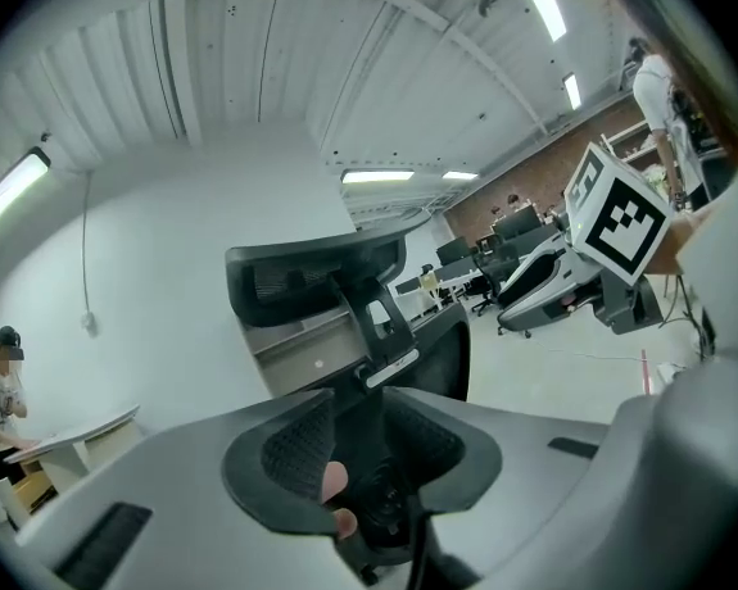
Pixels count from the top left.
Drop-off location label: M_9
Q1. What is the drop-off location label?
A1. M_9

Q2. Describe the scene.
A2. A wide, tilted view shows an office-like room with white walls, a ribbed white ceiling and bright strip lights. A black office chair is close to the gripper, with desks, monitors and a few people farther back. A second gripper with a patterned marker cube is on the right.

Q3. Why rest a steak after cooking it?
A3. Resting helps the meat hold on to its juices when it is cut.

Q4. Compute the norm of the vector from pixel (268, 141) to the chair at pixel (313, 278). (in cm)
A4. 171.0 cm

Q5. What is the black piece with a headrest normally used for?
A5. It is an office chair, used for sitting on, often at a desk.

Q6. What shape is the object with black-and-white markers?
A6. A cube

